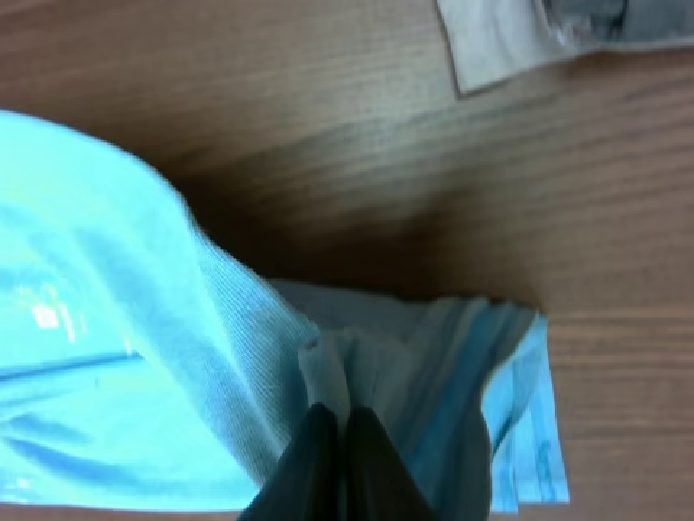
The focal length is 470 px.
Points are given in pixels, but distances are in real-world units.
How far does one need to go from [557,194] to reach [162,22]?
0.781 ft

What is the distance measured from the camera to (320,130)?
0.858ft

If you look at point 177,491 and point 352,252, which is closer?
point 352,252

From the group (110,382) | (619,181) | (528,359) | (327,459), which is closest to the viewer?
(327,459)

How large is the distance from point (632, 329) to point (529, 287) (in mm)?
60

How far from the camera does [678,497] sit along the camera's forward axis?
0.278 m

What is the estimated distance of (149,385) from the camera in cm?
31.5

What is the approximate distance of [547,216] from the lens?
25.3 centimetres

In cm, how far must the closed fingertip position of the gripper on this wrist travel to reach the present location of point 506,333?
18.0

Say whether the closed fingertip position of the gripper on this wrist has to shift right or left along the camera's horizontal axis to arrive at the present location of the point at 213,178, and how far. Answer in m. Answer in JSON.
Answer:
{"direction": "left", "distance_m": 0.078}

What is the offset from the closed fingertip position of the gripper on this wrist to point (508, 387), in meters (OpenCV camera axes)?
(0.095, 0.039, 0.178)

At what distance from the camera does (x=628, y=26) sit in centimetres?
16.5

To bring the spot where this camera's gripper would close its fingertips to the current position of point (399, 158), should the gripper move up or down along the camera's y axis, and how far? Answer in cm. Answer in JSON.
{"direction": "up", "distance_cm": 9.0}

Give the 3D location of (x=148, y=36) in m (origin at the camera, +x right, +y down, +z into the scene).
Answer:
(-0.114, -0.128, 0.265)

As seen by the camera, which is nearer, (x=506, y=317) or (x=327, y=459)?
(x=327, y=459)

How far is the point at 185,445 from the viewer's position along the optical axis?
324 millimetres

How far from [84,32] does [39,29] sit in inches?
1.18

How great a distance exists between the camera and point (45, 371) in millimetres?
329

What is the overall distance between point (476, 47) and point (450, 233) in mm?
96

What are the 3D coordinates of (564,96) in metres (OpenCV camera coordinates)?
(0.110, -0.083, 0.238)

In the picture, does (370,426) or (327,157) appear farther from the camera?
(327,157)

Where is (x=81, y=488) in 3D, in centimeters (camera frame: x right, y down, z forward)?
(-19.5, 16.8, 34.0)

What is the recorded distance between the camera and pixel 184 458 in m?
0.327

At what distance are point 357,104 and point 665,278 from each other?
18.9cm

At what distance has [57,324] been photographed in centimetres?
31.6

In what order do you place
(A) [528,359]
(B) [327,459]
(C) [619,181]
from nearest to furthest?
(B) [327,459]
(C) [619,181]
(A) [528,359]

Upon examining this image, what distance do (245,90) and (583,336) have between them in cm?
23.6
